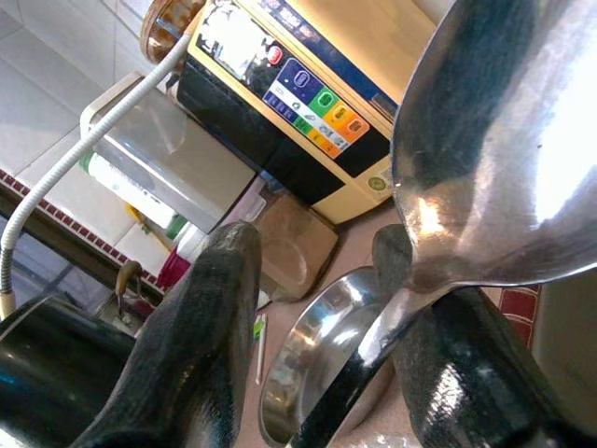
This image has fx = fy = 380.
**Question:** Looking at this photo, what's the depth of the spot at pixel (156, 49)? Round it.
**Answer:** 18 inches

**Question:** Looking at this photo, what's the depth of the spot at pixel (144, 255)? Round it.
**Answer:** 33 inches

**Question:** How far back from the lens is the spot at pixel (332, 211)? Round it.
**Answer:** 19 inches

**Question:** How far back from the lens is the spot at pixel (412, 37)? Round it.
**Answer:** 14 inches

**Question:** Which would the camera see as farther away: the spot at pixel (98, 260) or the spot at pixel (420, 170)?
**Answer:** The spot at pixel (98, 260)

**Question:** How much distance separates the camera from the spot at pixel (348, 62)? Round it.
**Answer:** 13 inches

